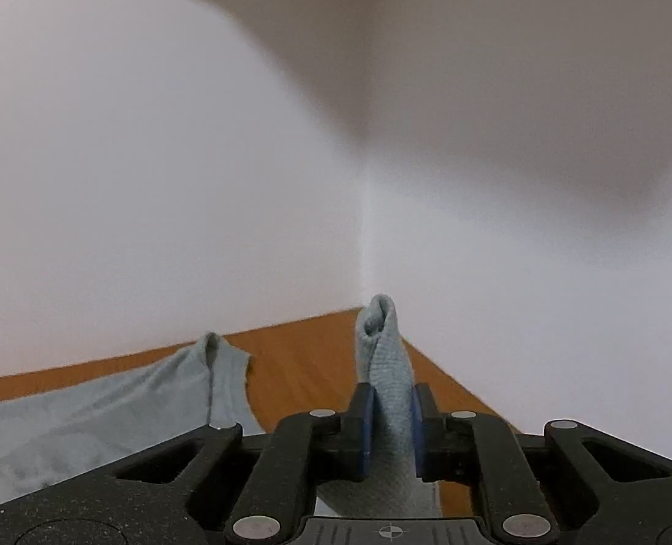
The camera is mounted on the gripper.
- How far does the camera sit from the spot at pixel (153, 182)?
A. 531 millimetres
B. 280 millimetres
- A. 531 millimetres
- Compute the depth of the spot at pixel (164, 51) in camera coordinates.
A. 1465 millimetres
B. 840 millimetres
C. 276 millimetres
D. 481 millimetres
- D. 481 millimetres
- i need the depth for the spot at pixel (144, 392)
A. 1775 millimetres
B. 213 millimetres
C. 875 millimetres
D. 432 millimetres
- D. 432 millimetres
